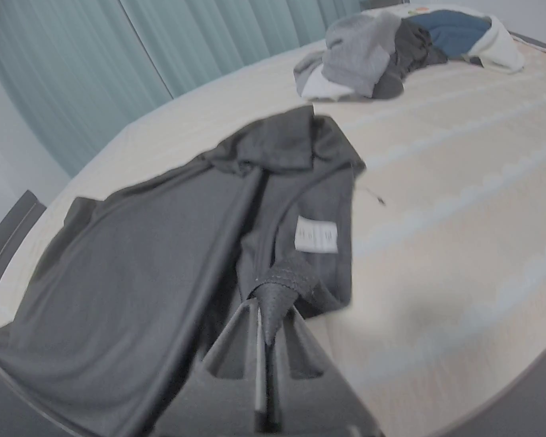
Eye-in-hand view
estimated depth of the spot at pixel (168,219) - 8.8 inches
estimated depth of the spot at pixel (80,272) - 8.4 inches
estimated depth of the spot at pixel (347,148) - 7.5 inches
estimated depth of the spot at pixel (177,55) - 41.4 inches
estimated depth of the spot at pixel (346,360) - 4.0 inches
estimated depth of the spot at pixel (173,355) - 4.3 inches
